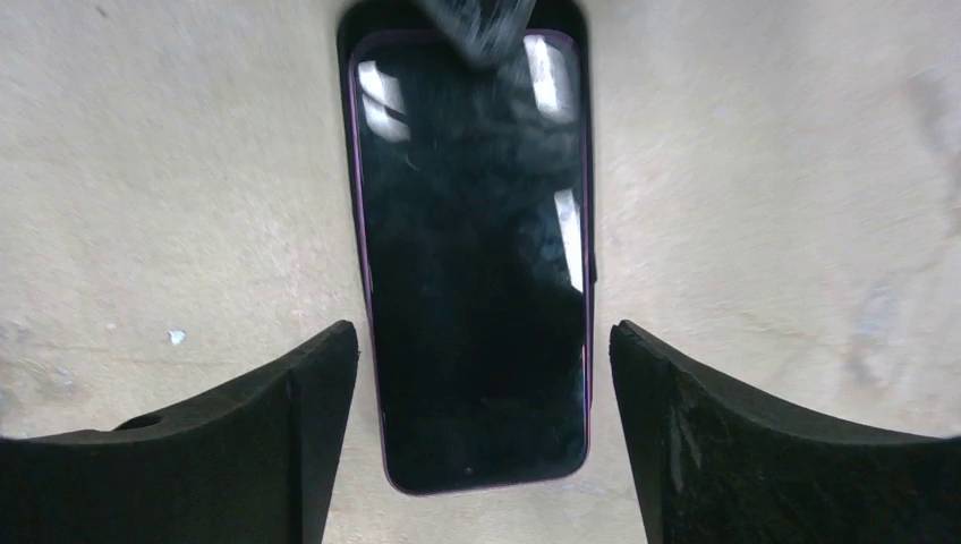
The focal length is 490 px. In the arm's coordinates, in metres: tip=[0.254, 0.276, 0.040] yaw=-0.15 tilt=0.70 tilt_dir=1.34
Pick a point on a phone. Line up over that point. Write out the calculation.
Phone: pixel (468, 146)
Going straight down, the gripper lands at: (482, 320)
Error right in the picture ≈ -0.004 m
Error up in the picture ≈ 0.054 m
Picture right, in the arm's axes = (cos(yaw), sin(yaw)) = (cos(-0.15), sin(-0.15)) = (0.989, -0.149)
Picture up, in the arm's axes = (-sin(yaw), cos(yaw)) = (0.149, 0.989)
Move = error right * picture right + error up * picture up = -0.004 * (0.989, -0.149) + 0.054 * (0.149, 0.989) = (0.004, 0.054) m
Goal = tip + move = (0.254, 0.276) + (0.004, 0.054) = (0.258, 0.330) m
Length of the move = sqrt(0.004^2 + 0.054^2) = 0.054 m
Lined up already (within 0.02 m)? 0.054 >= 0.02, so no
